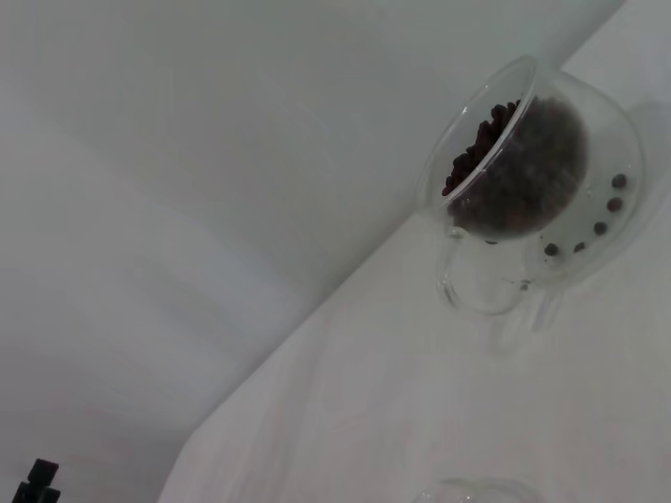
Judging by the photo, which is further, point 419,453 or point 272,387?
point 272,387

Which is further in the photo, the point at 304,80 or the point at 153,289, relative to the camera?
the point at 153,289

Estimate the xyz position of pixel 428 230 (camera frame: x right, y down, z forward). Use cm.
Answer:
(7.2, -2.0, 53.5)

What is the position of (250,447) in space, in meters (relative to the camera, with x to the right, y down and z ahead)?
(-0.094, 0.198, 0.648)

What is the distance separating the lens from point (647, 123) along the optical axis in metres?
0.327

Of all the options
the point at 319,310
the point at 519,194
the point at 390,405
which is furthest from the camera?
the point at 319,310

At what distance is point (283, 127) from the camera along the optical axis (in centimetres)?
58.9

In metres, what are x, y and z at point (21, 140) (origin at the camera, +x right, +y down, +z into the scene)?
(-0.331, -0.116, 0.662)

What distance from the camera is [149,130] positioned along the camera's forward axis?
2.042 ft

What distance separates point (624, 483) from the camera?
8.55 inches

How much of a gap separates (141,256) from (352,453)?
0.421m

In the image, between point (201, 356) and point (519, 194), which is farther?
point (201, 356)

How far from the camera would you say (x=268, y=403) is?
0.673 m

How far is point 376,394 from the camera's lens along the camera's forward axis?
440 mm

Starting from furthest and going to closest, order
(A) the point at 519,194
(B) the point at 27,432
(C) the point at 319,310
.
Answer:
(B) the point at 27,432
(C) the point at 319,310
(A) the point at 519,194

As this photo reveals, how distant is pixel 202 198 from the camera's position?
66.6 cm

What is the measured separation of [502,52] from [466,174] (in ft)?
0.733

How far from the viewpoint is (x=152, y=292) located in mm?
781

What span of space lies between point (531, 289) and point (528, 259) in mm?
16

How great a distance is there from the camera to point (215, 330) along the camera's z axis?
0.804 metres

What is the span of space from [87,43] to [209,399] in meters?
0.519

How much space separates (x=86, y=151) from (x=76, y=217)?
0.326 ft

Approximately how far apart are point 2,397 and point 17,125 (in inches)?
21.92
